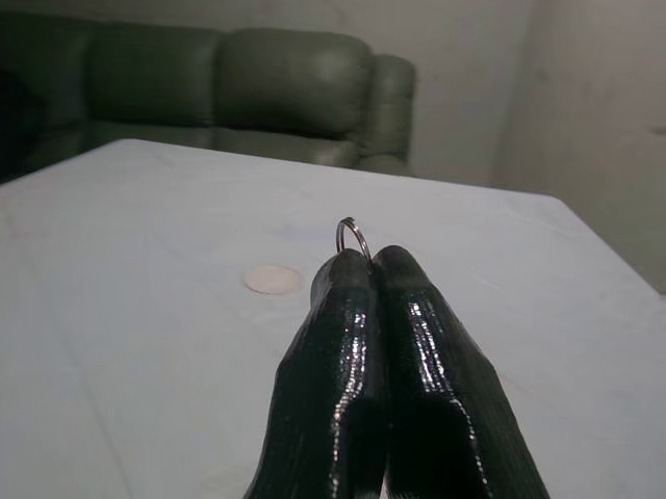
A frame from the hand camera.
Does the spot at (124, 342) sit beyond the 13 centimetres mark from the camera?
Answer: yes
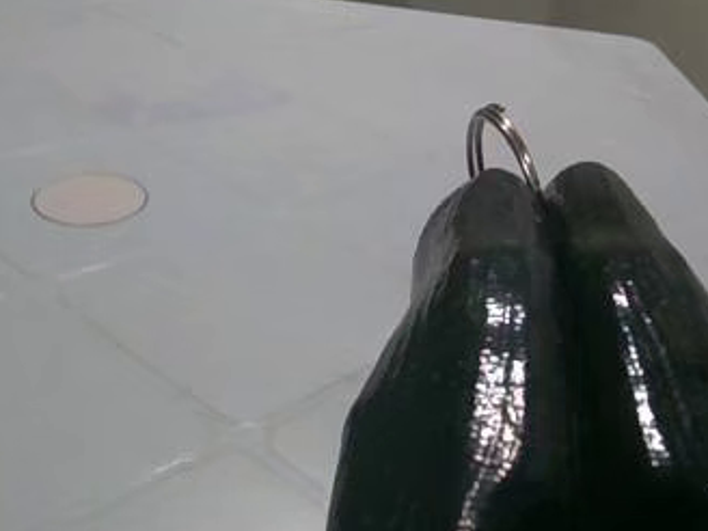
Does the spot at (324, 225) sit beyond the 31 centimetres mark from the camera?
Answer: yes
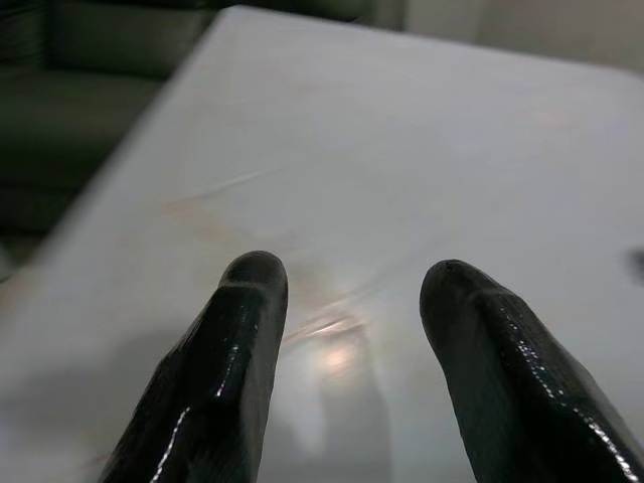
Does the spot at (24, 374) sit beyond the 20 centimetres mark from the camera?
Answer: no
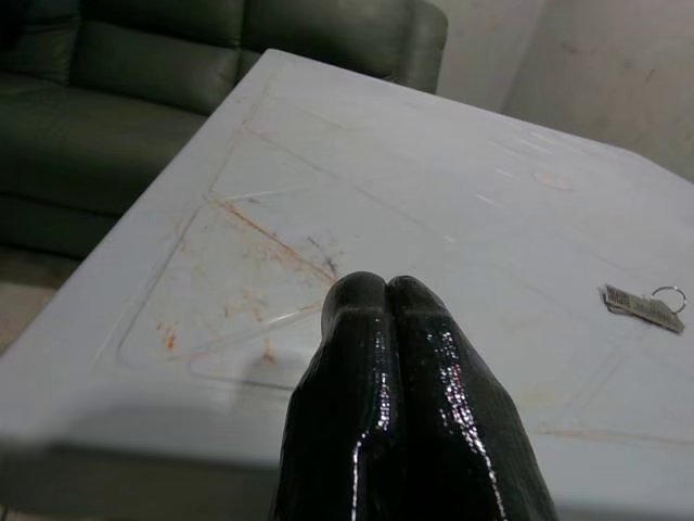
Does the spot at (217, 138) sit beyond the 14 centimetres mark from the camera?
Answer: yes
